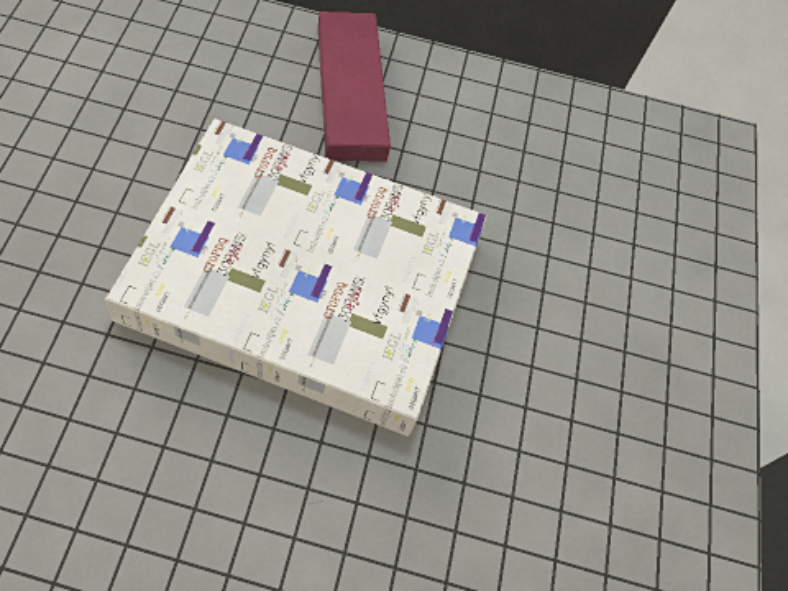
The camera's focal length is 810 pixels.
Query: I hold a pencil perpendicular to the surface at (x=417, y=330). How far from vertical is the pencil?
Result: roughly 0°
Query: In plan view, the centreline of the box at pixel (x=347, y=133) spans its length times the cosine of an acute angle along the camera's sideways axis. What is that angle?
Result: roughly 85°
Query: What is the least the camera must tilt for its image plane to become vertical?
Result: roughly 59°
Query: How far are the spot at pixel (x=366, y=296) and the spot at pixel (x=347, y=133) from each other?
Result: roughly 11 centimeters
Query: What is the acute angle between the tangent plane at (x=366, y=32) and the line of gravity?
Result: roughly 90°
